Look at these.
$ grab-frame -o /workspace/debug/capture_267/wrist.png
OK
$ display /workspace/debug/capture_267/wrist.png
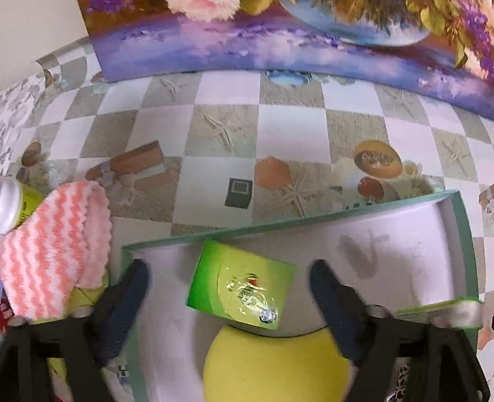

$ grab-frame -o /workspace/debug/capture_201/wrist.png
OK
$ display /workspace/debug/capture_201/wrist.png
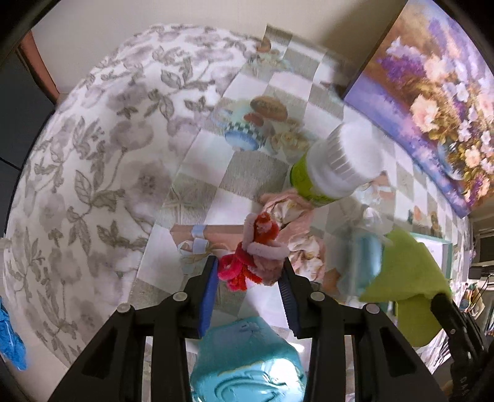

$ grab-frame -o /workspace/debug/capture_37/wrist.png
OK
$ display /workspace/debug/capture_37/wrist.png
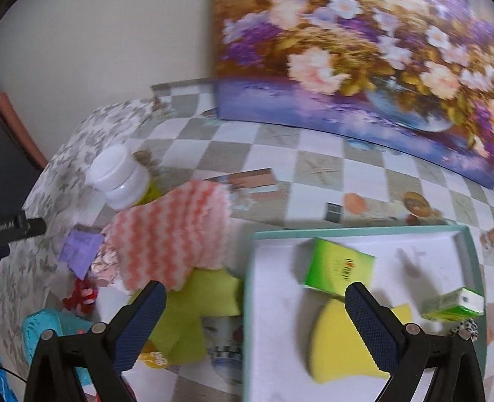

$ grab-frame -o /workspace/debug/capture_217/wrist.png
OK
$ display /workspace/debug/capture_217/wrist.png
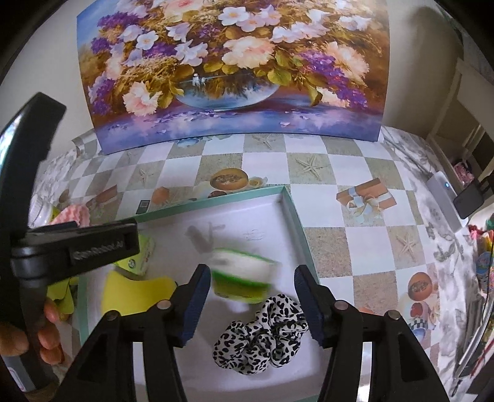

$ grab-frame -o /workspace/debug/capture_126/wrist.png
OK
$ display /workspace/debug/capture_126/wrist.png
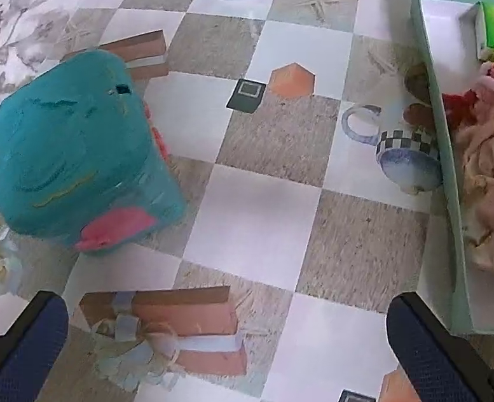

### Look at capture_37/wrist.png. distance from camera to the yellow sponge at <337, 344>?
About 5.2 in

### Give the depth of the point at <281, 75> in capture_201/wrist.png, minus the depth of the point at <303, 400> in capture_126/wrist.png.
2.6 in

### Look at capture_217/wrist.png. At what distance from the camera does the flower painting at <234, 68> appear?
About 8.8 in

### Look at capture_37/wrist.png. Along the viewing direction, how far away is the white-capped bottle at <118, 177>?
About 6.9 in

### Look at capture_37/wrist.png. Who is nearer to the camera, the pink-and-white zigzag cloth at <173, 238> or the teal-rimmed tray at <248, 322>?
The teal-rimmed tray

